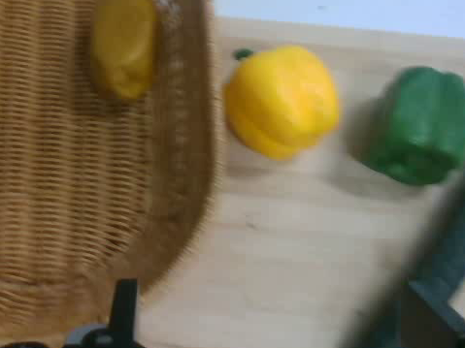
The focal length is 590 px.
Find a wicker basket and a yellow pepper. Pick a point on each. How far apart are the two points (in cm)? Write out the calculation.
Wicker basket: pixel (67, 191), depth ≈ 44.7 cm
Yellow pepper: pixel (281, 99), depth ≈ 41.7 cm
Offset across the image ≈ 17.0 cm
Depth offset = 44.7 − 41.7 = 3.0 cm
Total distance = √(offset across the image² + depth offset²) = √(17.0² + 3.0²) = 17.3 cm
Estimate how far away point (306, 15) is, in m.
0.52
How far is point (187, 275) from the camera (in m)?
0.43
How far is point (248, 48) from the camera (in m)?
0.50
